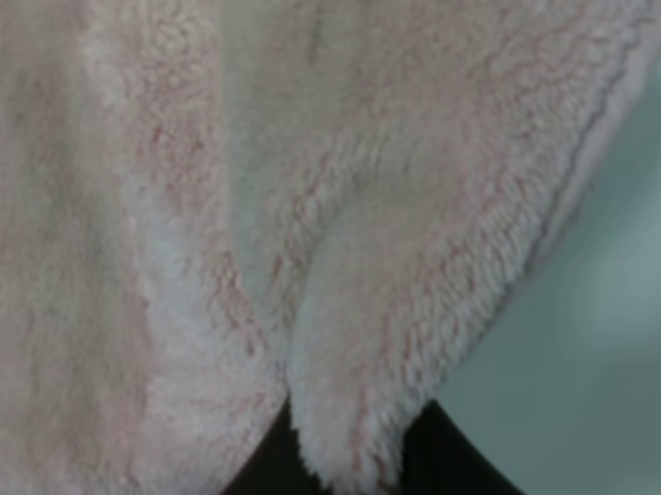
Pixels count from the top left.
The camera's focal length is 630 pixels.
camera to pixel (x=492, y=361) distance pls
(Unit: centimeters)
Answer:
approximately 21.3 cm
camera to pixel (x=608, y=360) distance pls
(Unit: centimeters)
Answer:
approximately 21.7 cm
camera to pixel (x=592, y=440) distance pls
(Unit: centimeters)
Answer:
approximately 22.3 cm
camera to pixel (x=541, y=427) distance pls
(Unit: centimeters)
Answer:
approximately 22.0 cm
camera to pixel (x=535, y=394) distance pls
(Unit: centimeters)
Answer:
approximately 21.7 cm
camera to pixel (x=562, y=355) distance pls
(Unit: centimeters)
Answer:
approximately 21.5 cm
